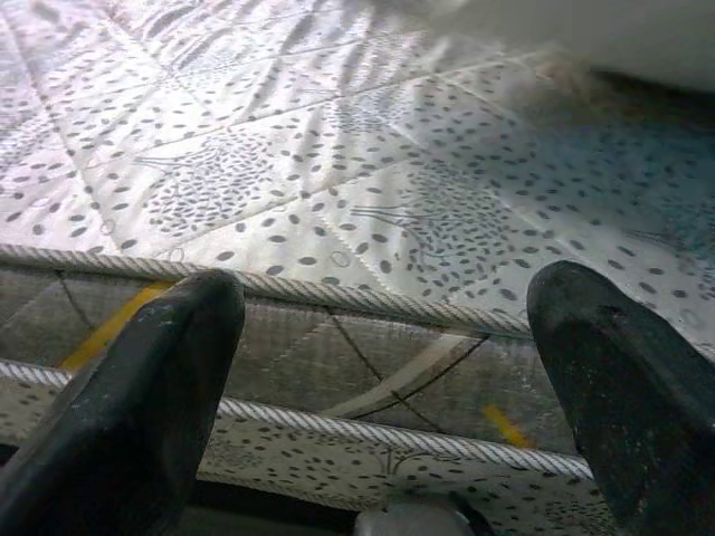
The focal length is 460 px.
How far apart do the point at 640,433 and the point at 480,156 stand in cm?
27.2

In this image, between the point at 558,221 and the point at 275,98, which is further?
the point at 275,98

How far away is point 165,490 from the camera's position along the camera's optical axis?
6.6 cm

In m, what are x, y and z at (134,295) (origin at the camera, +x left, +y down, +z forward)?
(0.116, 0.015, 0.232)

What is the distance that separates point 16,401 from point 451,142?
33.9cm

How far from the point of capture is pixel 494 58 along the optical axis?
0.447m

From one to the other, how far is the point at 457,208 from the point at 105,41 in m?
0.398

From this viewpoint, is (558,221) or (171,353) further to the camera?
(558,221)

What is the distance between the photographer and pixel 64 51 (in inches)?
16.53

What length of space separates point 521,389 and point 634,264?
0.099 m

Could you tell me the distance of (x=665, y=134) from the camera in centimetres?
35.4

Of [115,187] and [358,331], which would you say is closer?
[358,331]

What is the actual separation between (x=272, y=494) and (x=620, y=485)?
0.327m

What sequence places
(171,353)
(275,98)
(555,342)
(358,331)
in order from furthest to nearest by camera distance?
(275,98), (358,331), (555,342), (171,353)

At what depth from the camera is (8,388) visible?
0.279 m

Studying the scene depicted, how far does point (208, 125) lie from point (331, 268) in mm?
173

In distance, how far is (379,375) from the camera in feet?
0.722

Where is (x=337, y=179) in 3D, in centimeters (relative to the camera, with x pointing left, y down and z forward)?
(1.4, -5.5, 28.5)

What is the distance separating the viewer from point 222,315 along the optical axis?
9.0 cm

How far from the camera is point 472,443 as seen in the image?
0.763 feet

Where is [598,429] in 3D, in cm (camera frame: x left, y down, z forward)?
(-3.9, 2.7, 7.3)

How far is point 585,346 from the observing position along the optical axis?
7.6 cm

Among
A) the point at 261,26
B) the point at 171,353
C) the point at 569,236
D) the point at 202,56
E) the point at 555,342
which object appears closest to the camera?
the point at 171,353
